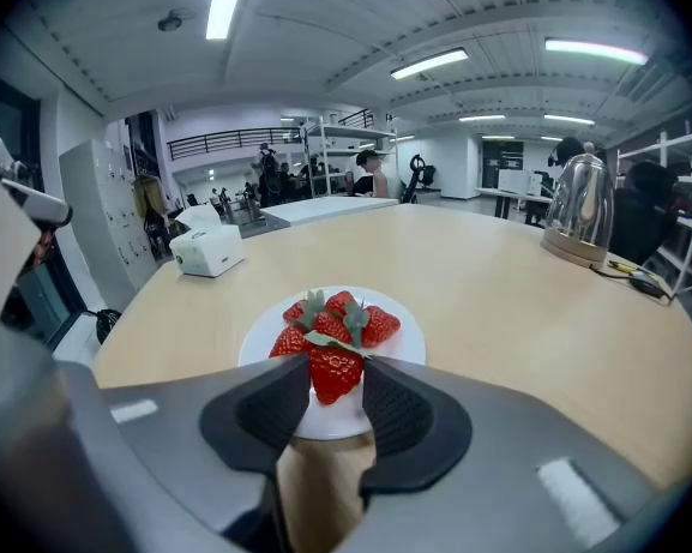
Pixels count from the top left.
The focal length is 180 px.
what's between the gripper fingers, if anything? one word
Strawberry
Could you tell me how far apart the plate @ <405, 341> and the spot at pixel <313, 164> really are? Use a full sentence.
The vector from the plate @ <405, 341> to the spot at pixel <313, 164> has a length of 3670 millimeters.
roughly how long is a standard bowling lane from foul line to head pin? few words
About 60 feet (18 m)
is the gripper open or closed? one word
Closed
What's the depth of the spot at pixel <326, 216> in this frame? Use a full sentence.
The camera depth at the spot at pixel <326, 216> is 698 millimeters.
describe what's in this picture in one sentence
A gripper is holding a strawberry over a white plate of strawberries on a light wood table, with a tissue box and a metal kettle nearby in a large indoor workspace.
